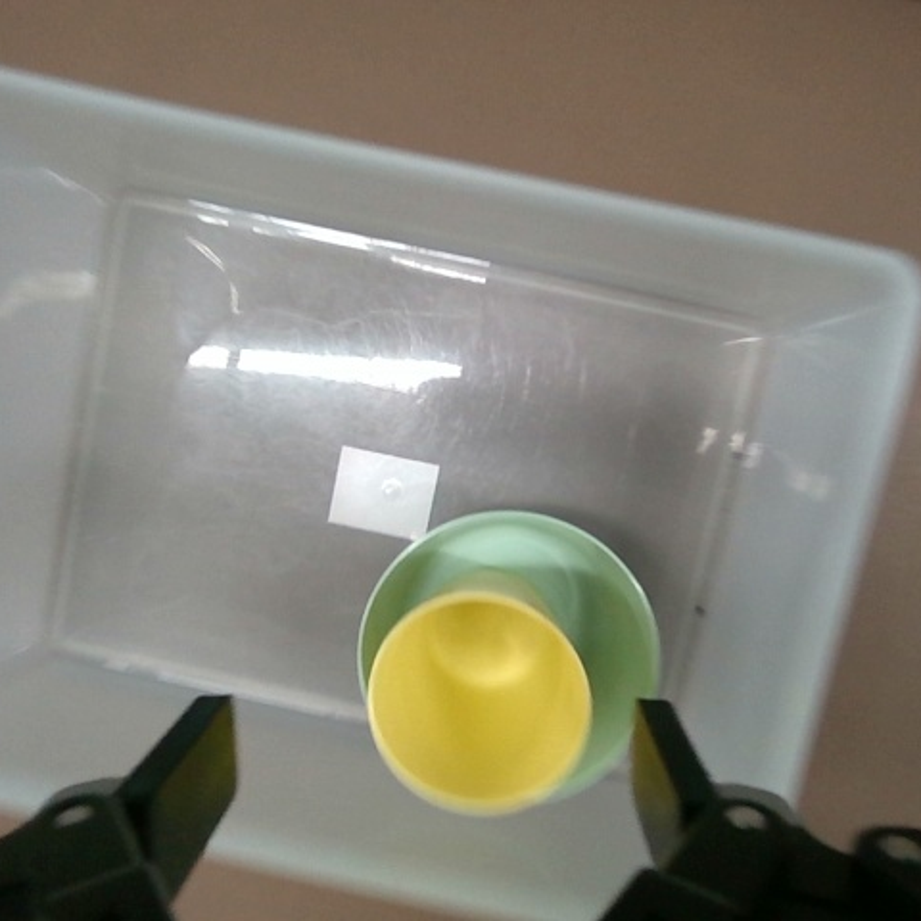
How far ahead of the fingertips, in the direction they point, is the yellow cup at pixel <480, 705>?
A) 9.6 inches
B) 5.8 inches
B) 5.8 inches
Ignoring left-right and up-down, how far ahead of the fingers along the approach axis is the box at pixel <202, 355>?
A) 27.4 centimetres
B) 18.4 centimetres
B) 18.4 centimetres
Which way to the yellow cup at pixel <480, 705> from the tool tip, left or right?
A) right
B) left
A) right
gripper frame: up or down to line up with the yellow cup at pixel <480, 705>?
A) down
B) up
A) down
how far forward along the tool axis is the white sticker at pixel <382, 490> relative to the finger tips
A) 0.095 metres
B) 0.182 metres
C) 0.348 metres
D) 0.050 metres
B) 0.182 metres
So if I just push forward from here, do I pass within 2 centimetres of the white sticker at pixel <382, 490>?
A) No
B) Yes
A) No
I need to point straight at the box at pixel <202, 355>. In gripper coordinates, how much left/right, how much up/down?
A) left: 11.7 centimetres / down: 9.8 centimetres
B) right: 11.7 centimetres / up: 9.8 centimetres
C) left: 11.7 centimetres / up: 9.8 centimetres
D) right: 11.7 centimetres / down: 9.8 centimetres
C) left: 11.7 centimetres / up: 9.8 centimetres
